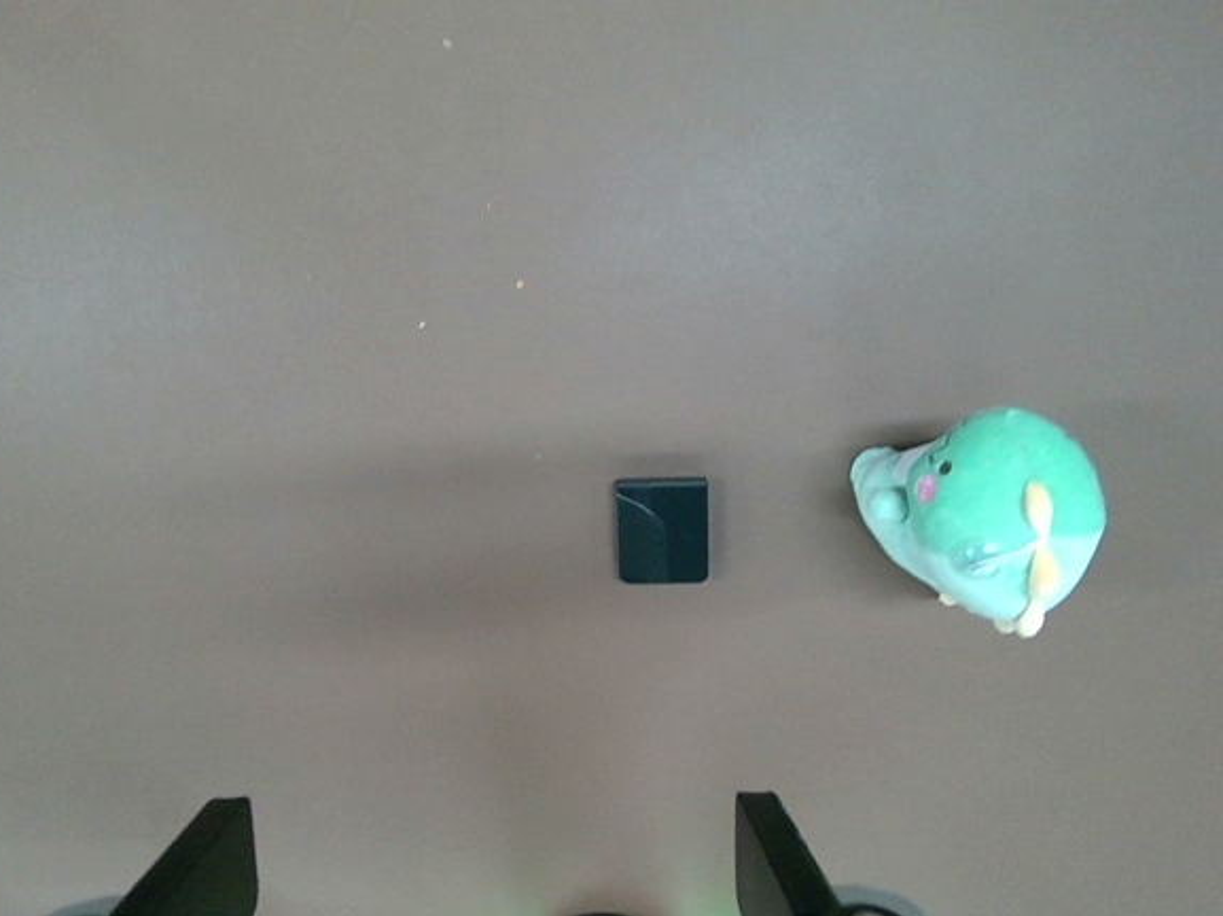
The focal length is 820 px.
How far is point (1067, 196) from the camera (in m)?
0.565
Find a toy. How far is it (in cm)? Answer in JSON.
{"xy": [990, 509], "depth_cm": 45.4}
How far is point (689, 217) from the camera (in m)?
0.601
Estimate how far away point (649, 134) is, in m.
0.591
